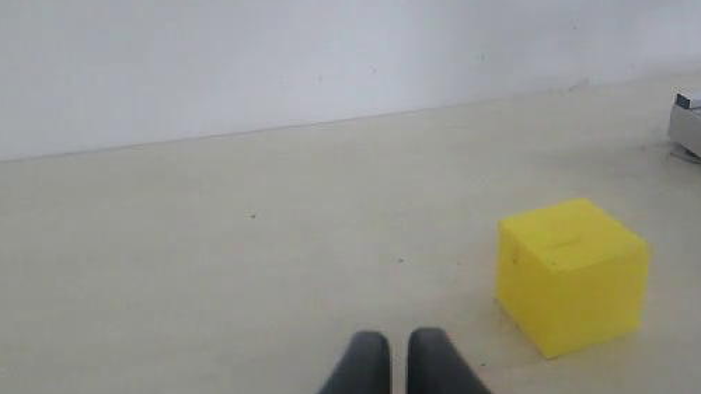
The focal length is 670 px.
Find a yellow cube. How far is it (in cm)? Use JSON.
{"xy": [571, 264], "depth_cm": 36.2}
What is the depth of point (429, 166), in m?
0.580
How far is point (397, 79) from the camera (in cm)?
67.2
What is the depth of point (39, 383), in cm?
37.8
